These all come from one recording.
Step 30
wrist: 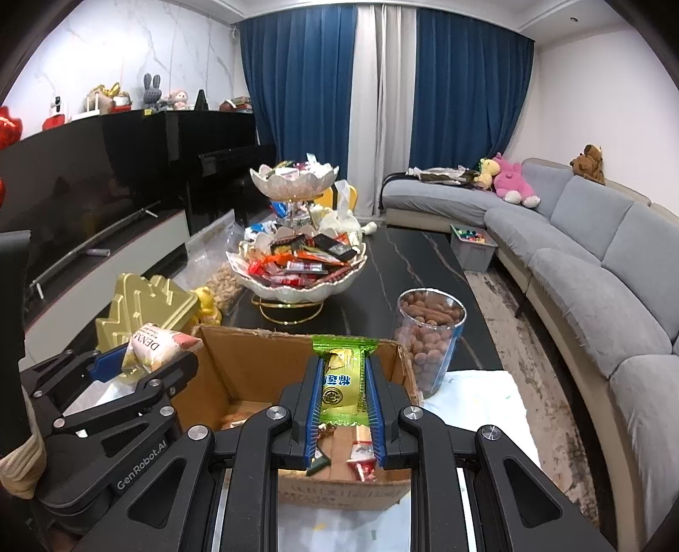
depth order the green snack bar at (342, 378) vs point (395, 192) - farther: point (395, 192)
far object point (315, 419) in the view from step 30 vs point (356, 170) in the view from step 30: point (356, 170) in the view from step 30
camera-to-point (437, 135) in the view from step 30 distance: 7 ft
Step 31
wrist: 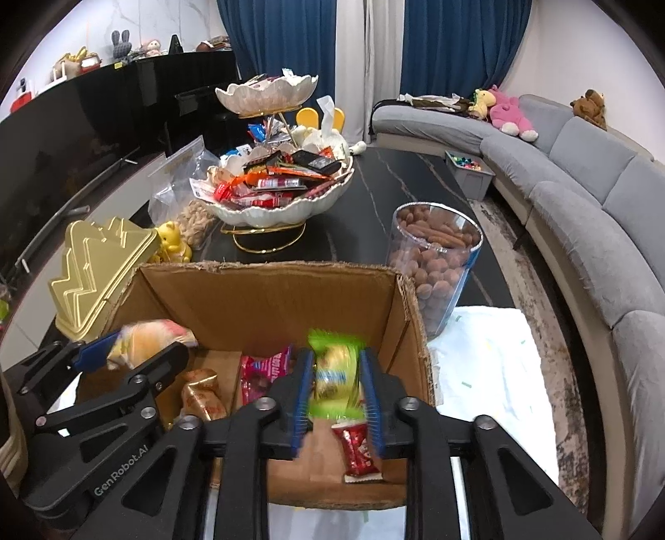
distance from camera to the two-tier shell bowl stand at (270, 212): 1 ft
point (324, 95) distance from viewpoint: 6 ft
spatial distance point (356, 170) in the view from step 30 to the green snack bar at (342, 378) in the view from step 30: 8 ft
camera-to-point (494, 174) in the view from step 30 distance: 6 ft
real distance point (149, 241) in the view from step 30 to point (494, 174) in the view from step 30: 9 ft
